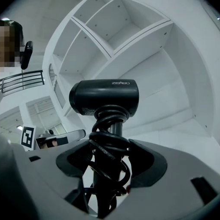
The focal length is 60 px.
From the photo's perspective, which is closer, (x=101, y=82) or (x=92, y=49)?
(x=101, y=82)

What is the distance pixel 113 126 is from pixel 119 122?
11 millimetres

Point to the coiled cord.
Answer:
[107,141]

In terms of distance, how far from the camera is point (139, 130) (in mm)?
508

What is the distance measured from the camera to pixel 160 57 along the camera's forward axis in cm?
27.1

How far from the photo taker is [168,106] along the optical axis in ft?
1.15

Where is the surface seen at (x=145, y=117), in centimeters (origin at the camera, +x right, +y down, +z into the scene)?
(27.2, 5.5, 46.0)

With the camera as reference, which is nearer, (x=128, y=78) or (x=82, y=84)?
(x=82, y=84)

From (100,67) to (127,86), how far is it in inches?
20.38

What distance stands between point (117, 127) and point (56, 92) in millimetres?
755

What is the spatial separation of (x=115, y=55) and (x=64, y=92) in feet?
1.51

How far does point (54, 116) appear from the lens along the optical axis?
11.004 ft

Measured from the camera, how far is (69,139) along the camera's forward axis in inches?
5.57

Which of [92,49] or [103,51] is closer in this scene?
[103,51]

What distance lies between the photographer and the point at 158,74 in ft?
1.06

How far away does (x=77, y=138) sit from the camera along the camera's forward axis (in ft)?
0.51

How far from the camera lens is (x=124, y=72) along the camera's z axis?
0.41m

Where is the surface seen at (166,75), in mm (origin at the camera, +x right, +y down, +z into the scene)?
(352, -212, 297)
